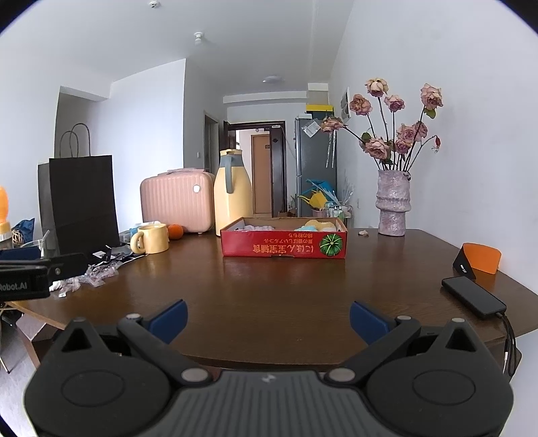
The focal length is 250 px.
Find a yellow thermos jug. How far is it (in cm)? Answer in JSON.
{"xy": [232, 190], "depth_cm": 83.2}
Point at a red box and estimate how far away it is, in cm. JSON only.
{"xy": [282, 241], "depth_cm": 62.7}
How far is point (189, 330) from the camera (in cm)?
33.1
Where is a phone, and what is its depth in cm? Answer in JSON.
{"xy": [467, 291], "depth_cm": 35.4}
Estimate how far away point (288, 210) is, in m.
4.769
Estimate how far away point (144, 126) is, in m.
2.868
